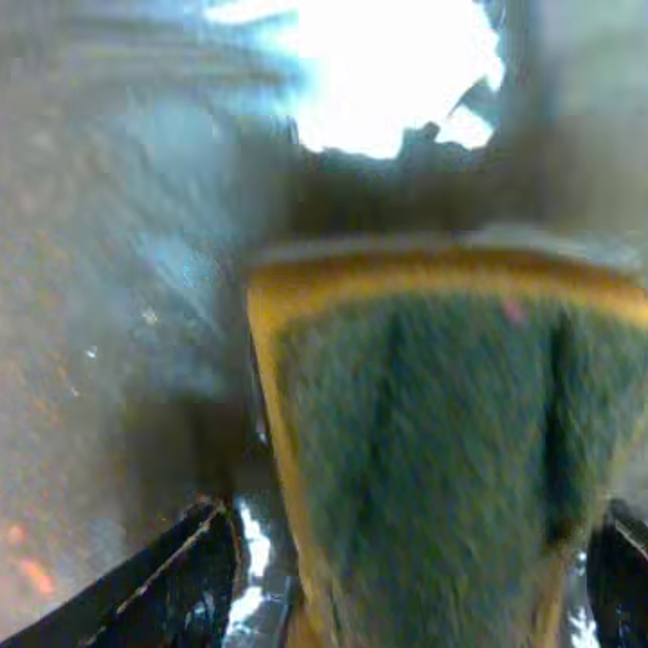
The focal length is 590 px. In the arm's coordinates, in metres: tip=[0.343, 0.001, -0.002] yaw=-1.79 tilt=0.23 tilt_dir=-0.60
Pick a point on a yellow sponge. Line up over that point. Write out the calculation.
Yellow sponge: at (458, 432)
Where the gripper would land: (407, 535)
Offset right in the picture ≈ 0.005 m
Offset up in the picture ≈ 0.026 m
Picture right, in the arm's axes = (cos(yaw), sin(yaw)) = (cos(-1.79), sin(-1.79)) = (-0.217, -0.976)
Picture up, in the arm's axes = (-sin(yaw), cos(yaw)) = (0.976, -0.217)
Move = offset right × picture right + offset up × picture up = 0.005 × (-0.217, -0.976) + 0.026 × (0.976, -0.217) = (0.024, -0.011) m
New position = tip + move = (0.343, 0.001) + (0.024, -0.011) = (0.367, -0.010) m
Distance to move = √(0.024² + (-0.011)²) = 0.026 m
Lined up to begin with (within 0.02 m)? 0.026 ≥ 0.02, so no
